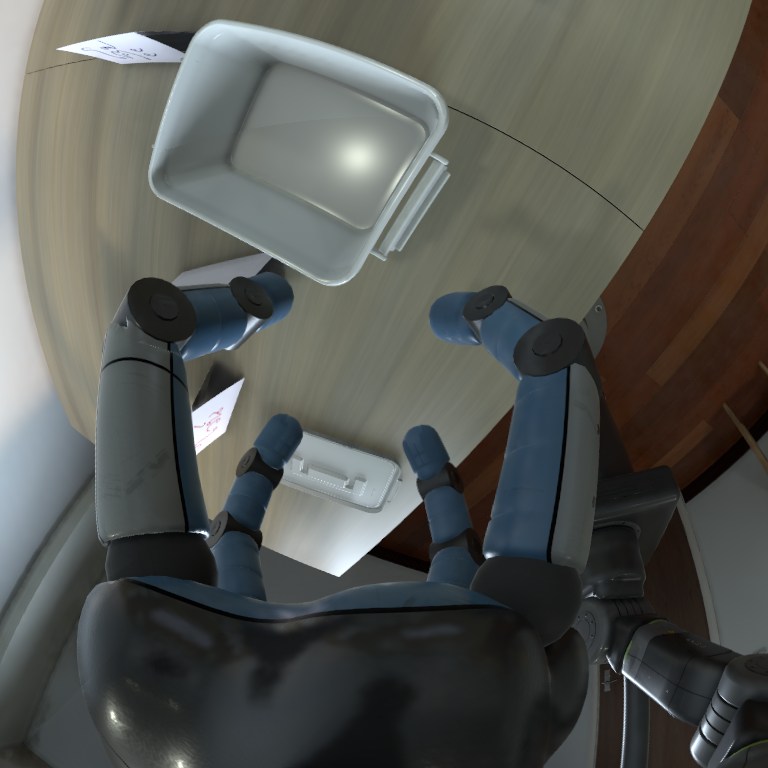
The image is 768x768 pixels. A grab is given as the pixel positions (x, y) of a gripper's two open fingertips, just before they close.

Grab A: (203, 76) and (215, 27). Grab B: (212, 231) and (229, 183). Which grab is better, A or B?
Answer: B

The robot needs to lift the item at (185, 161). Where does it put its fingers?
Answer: [[302, 76], [318, 22]]

